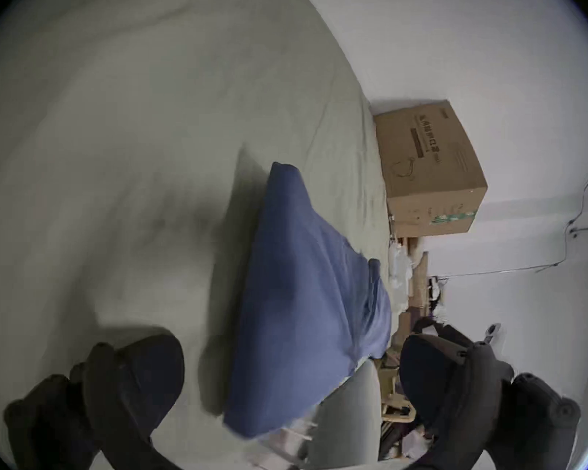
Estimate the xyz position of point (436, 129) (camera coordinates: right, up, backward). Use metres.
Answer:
(0.735, 0.555, -0.821)

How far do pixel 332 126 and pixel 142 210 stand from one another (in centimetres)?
30.0

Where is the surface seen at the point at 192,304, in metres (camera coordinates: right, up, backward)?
(-0.049, -0.034, -0.089)

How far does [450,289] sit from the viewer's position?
2.421 metres

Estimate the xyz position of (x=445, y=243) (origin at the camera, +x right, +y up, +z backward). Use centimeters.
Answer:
(204.3, -8.9, -231.1)

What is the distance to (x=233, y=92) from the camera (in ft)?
0.400

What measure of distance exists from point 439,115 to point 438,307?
2355 millimetres

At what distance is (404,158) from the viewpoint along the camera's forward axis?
87.4cm

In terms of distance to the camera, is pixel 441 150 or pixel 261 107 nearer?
pixel 261 107

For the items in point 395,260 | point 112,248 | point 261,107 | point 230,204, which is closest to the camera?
point 112,248

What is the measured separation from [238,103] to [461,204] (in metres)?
1.056

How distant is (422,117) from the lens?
88.5 cm

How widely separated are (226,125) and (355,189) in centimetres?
28.7

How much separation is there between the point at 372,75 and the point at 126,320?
1242 millimetres

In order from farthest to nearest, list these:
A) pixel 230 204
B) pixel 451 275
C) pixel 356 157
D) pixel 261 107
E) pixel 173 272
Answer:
pixel 451 275
pixel 356 157
pixel 261 107
pixel 230 204
pixel 173 272

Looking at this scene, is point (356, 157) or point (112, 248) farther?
point (356, 157)

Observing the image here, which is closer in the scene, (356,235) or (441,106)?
(356,235)

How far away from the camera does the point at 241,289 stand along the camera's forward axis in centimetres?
11.8

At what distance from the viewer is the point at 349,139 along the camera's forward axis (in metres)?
0.380

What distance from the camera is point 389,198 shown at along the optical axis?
858 mm

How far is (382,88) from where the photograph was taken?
2.888 feet

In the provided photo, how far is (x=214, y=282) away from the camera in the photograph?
102 millimetres

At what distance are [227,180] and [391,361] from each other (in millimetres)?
1594
